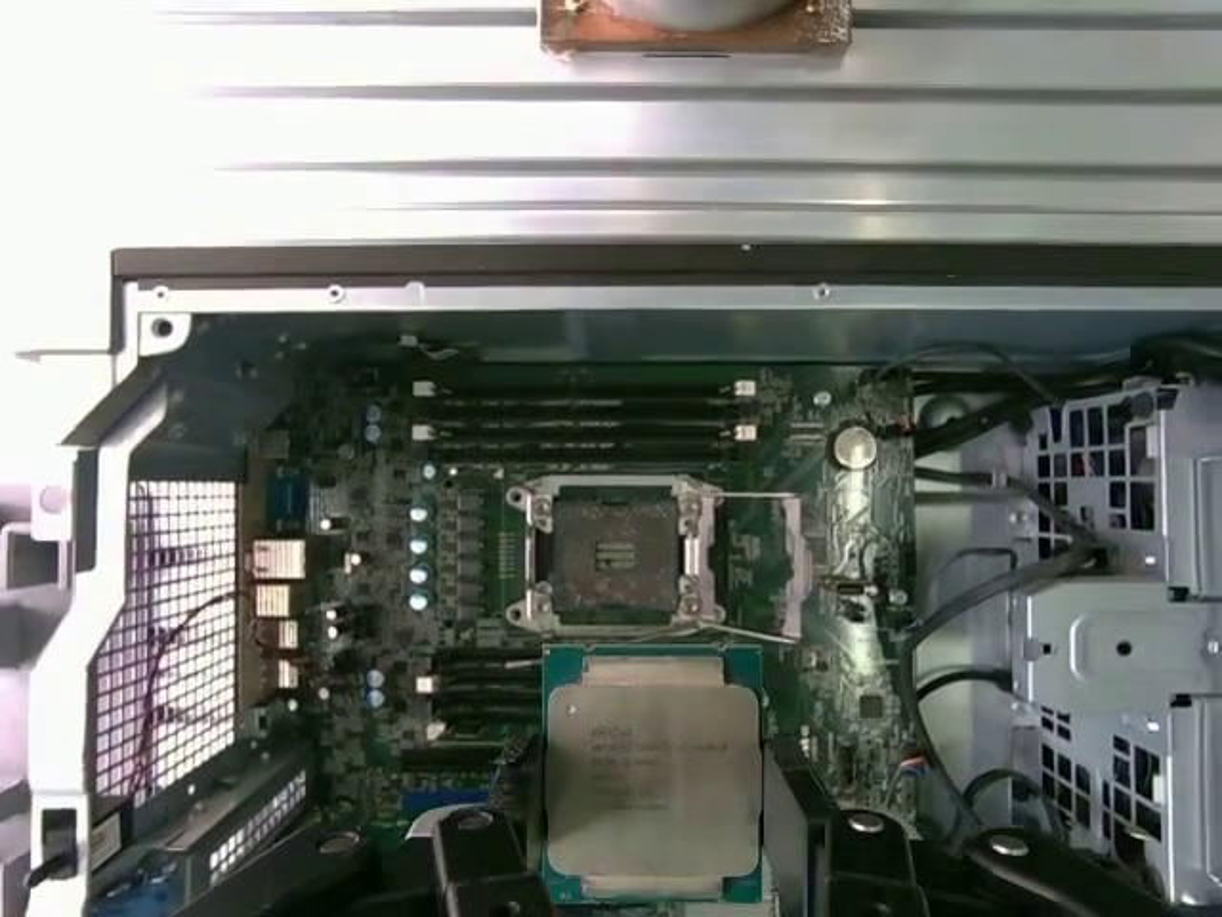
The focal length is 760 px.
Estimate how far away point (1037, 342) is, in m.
0.31
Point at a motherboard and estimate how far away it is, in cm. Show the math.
Pixel: (472, 516)
Endpoints: (256, 595), (909, 595)
Span in the image = 909 - 256 = 653 px
Physical span ≈ 29.9 cm
Depth = focal length * physical span / span in the image = 760 * 29.9 / 653 = 34.8 cm
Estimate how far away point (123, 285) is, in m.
0.21
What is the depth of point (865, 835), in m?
0.11
